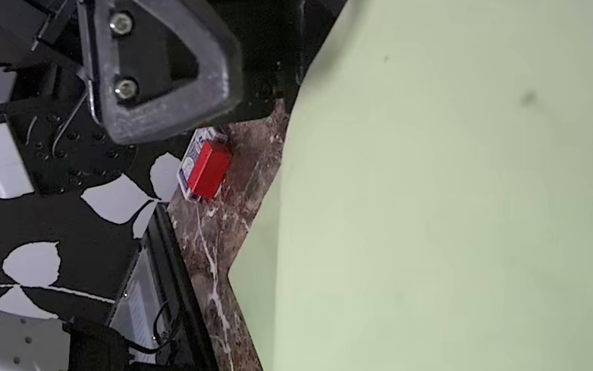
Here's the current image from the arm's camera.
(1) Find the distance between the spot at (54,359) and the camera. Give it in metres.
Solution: roughly 0.432 m
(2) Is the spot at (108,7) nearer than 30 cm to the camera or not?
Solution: yes
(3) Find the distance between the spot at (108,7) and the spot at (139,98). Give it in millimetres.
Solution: roughly 27 mm
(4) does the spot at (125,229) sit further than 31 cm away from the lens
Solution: yes
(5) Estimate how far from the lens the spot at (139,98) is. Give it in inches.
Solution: roughly 5.9 in
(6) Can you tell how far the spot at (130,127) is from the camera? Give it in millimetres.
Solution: roughly 155 mm
